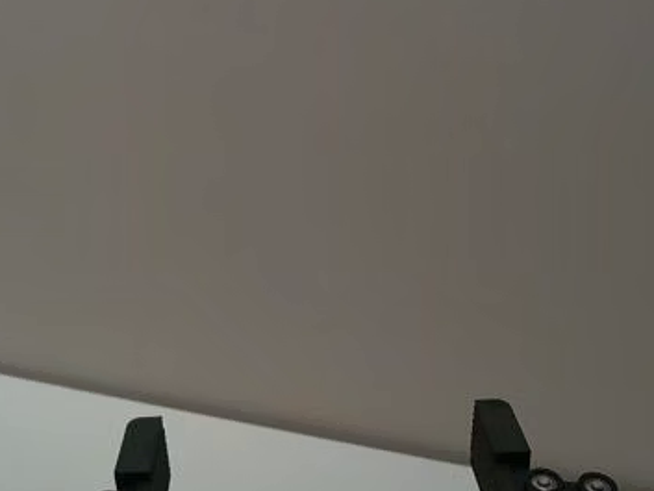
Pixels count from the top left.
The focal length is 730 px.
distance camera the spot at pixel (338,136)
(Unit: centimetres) 40.1 cm
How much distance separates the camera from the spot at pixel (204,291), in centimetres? 45.9 cm
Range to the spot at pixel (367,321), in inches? 17.5 in
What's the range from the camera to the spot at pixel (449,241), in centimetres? 41.1 cm
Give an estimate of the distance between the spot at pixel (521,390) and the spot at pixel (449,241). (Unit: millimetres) 108 mm
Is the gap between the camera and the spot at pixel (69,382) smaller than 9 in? No
